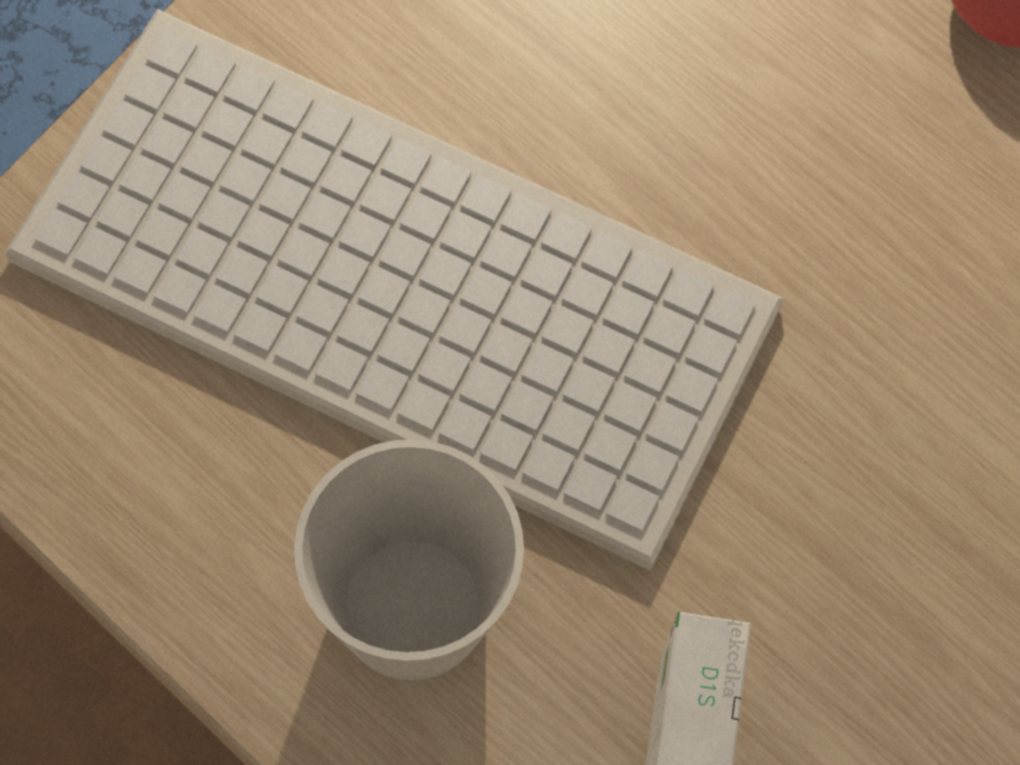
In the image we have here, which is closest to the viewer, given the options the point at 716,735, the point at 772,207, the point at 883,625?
the point at 716,735

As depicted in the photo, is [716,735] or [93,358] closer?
[716,735]

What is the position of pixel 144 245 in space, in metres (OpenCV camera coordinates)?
(-0.153, -0.058, 1.000)

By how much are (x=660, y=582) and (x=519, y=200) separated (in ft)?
0.567

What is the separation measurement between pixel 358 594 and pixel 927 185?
30.6 centimetres

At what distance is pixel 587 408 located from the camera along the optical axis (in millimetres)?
980

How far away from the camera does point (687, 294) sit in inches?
39.21

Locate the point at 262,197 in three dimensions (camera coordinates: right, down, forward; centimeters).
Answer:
(-10.5, -7.8, 101.0)

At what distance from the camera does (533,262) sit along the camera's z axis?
999mm

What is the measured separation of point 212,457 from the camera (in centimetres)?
98.4

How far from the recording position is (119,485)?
979mm

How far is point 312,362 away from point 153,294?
7.4 centimetres

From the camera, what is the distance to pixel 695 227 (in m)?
1.025

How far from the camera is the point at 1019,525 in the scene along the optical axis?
3.222ft

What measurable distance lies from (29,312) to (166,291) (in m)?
0.062

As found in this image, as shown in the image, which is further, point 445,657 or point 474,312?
point 474,312

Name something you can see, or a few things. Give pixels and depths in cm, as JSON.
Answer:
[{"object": "cup", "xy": [408, 555], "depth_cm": 96.7}]

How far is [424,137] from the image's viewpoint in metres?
1.021
